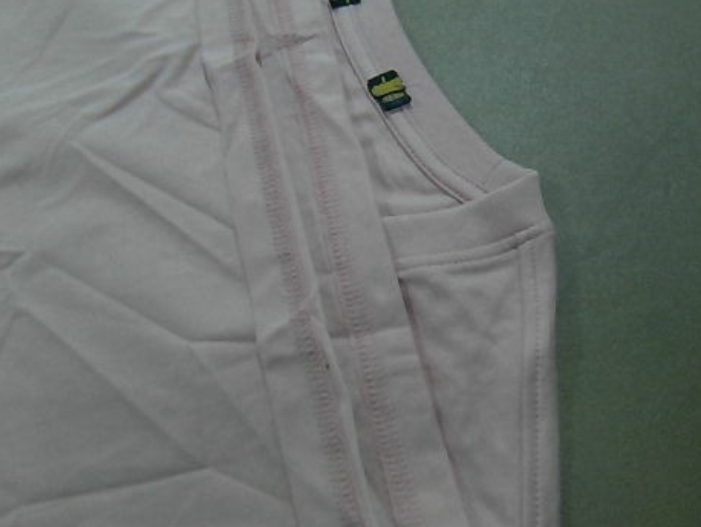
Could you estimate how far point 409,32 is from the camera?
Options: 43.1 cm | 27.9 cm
27.9 cm
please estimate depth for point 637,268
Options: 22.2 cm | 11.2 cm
22.2 cm
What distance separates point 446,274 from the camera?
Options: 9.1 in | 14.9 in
9.1 in
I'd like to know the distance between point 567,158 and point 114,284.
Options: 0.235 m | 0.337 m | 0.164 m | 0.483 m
0.164 m
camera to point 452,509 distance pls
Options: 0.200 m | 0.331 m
0.200 m
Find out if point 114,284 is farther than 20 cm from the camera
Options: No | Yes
Yes
